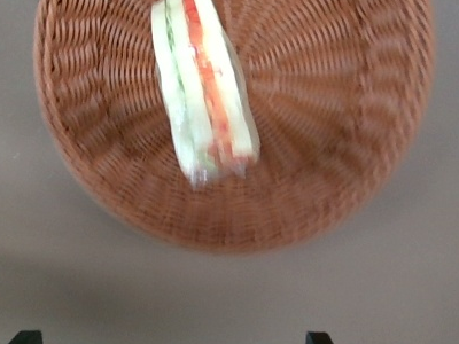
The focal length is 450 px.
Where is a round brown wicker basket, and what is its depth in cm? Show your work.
Position in the image: (345, 63)
Opposite edges: (37, 83), (429, 83)
Size in the image = 429 - 37 = 392 px
Real size: about 28.9 cm
Depth = focal length * real size / size in the image = 450 * 28.9 / 392 = 33.2 cm
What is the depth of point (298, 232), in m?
0.37
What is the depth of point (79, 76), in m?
0.36
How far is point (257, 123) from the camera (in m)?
0.39
